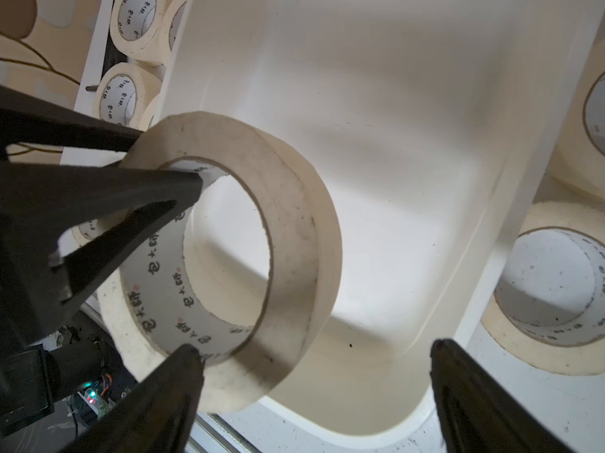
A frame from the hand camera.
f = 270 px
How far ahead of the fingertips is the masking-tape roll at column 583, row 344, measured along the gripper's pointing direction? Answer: Roughly 7.2 centimetres ahead of the tips.
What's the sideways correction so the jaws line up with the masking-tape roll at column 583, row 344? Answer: Looks like 19.1 centimetres to the right.
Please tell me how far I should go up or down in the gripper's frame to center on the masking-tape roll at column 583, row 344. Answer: It's 8.1 centimetres down.
